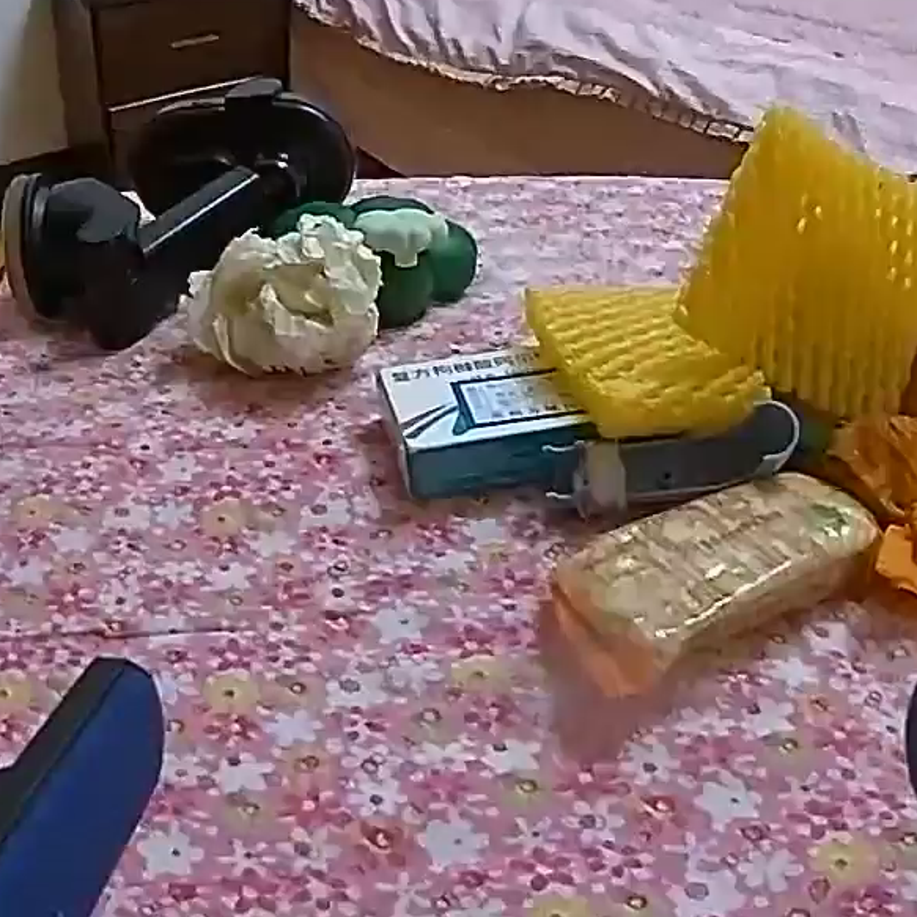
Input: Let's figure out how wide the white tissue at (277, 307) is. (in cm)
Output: 4.6 cm.
